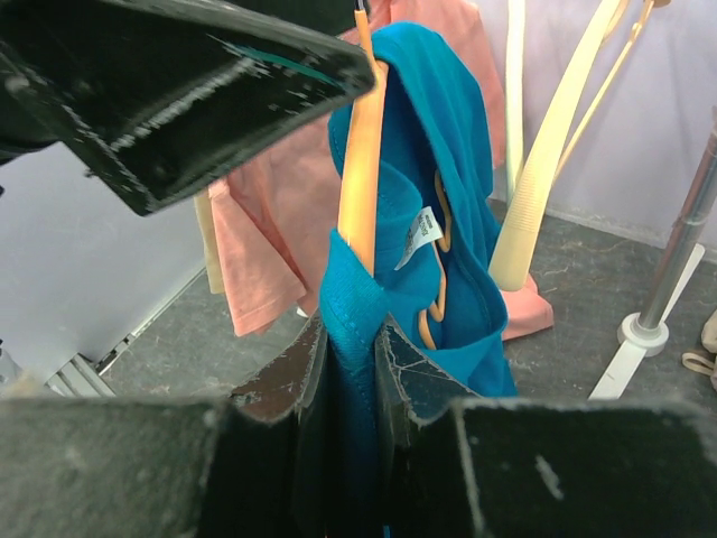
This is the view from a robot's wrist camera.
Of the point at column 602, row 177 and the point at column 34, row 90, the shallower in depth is the point at column 34, row 90.
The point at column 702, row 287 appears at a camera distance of 0.643 m.
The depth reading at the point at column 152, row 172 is 0.134 m.
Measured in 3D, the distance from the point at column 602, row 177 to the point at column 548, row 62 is 0.203 m.
